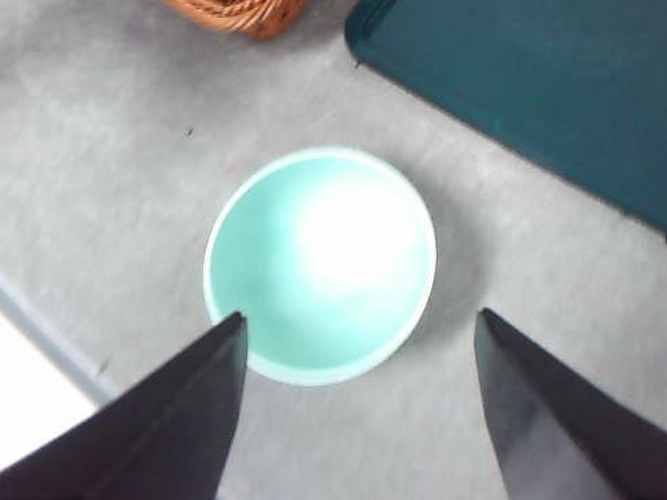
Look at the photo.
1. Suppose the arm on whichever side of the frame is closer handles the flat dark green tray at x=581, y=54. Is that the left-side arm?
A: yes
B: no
B
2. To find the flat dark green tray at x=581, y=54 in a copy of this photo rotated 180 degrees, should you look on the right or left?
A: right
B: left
B
